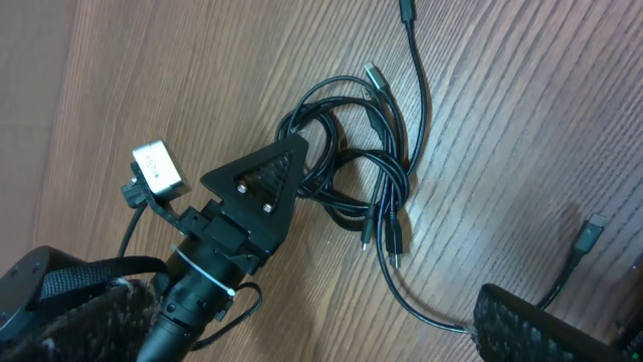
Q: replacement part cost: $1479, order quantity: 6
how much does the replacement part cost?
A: $1479
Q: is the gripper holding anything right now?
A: no, it doesn't look like it's holding anything.
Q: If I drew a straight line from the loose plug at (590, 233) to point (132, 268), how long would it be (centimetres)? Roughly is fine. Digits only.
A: 31
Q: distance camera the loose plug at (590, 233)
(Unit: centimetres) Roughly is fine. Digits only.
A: 23
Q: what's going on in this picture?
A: a black gripper is over a brown wood-grain surface with a tangled bundle of black cables and a few loose connector ends lying on it.
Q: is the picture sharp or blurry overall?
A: mostly sharp
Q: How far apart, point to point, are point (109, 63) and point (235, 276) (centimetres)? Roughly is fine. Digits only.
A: 41
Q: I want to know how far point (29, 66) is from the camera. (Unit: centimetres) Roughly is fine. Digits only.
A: 48
